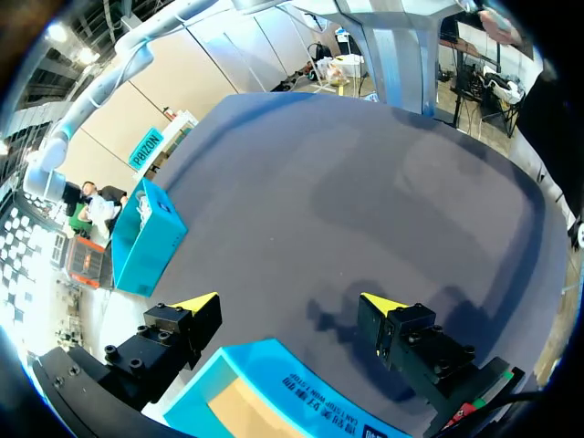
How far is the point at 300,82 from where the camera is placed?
2173 mm

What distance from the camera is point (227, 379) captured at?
260 mm

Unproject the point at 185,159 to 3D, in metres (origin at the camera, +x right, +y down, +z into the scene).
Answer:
(-0.489, -0.301, 0.771)

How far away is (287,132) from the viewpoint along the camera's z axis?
532 millimetres

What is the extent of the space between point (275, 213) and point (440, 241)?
0.343m

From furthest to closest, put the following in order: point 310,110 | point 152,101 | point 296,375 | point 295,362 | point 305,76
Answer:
point 305,76 → point 152,101 → point 310,110 → point 295,362 → point 296,375

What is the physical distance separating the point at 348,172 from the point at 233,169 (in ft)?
1.150

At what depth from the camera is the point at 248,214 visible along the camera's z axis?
0.457 meters

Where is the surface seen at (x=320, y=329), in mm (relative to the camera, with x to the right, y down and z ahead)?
(52, 181, 291)

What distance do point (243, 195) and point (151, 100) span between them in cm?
208.7

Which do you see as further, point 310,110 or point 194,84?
point 194,84

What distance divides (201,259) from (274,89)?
257.3 cm

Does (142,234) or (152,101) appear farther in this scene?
(152,101)

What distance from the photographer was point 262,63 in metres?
1.807

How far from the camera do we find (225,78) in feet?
5.543

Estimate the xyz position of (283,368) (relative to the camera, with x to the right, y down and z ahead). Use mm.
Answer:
(-11, 218, 231)

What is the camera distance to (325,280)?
325 mm

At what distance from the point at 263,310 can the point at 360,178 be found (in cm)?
33.2

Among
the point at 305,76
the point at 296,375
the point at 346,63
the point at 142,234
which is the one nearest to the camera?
the point at 296,375

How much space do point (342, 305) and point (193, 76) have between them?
2410mm

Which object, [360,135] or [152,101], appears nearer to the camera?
[360,135]

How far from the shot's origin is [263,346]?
10.46 inches

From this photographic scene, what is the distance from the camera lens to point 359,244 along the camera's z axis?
12.84 inches
